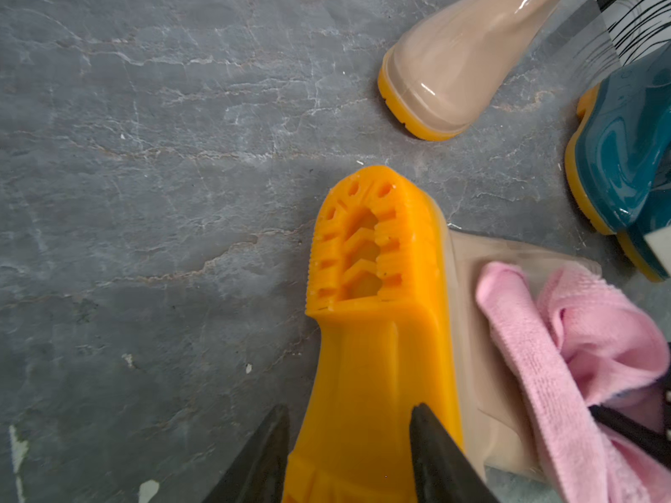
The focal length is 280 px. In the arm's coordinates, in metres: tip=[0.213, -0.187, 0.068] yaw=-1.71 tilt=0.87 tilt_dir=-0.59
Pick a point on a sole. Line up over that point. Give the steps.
Sole: at (381, 343)
Going straight down, the gripper lands at: (297, 387)
Error right in the picture ≈ 0.015 m
Error up in the picture ≈ 0.021 m
Picture right, in the arm's axes = (cos(yaw), sin(yaw)) = (cos(-1.71), sin(-1.71)) = (-0.139, -0.990)
Picture up, in the arm's axes = (-sin(yaw), cos(yaw)) = (0.990, -0.139)
Move = error right × picture right + error up × picture up = 0.015 × (-0.139, -0.990) + 0.021 × (0.990, -0.139) = (0.019, -0.018) m
Goal = tip + move = (0.213, -0.187) + (0.019, -0.018) = (0.232, -0.205) m
Distance to move = √(0.019² + (-0.018)²) = 0.026 m
Lined up already (within 0.02 m)? 0.026 ≥ 0.02, so no
